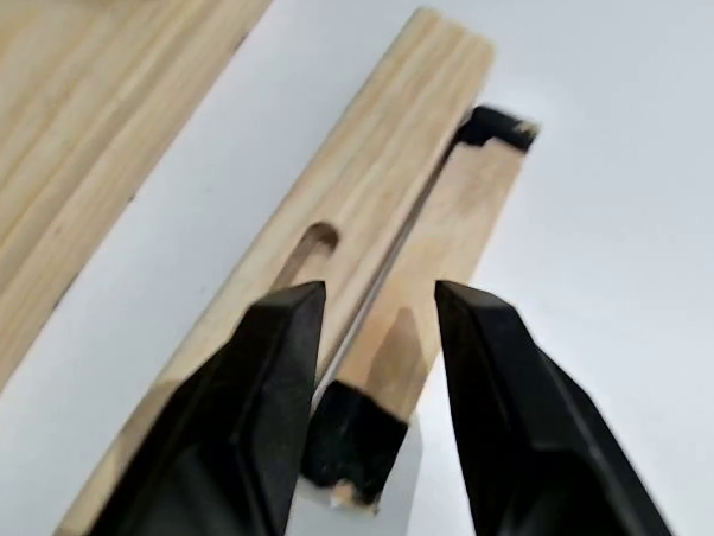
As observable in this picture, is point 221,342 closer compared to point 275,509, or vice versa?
point 275,509

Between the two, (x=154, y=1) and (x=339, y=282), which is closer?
(x=339, y=282)

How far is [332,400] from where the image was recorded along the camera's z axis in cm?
9.8

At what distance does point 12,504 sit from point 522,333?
13.7cm

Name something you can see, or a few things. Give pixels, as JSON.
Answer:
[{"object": "short crossbar", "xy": [427, 286]}]

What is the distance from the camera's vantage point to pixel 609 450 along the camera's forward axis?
0.054 metres

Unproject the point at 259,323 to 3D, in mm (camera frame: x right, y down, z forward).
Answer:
(-19, 11, 72)

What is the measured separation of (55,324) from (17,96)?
0.076 metres

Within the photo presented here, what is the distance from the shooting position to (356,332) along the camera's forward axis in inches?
4.20

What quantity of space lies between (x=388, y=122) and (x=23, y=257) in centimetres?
12.0

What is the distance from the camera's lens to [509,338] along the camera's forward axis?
64 mm

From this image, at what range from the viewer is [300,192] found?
0.371 feet

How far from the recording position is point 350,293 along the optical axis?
0.103 metres

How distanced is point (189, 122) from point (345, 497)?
140 mm

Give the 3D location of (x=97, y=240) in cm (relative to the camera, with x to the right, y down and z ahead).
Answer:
(-8.7, -0.9, 12.5)

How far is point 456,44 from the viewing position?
5.27 inches

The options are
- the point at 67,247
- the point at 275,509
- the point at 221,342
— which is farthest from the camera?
the point at 67,247

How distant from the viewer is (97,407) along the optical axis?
107mm
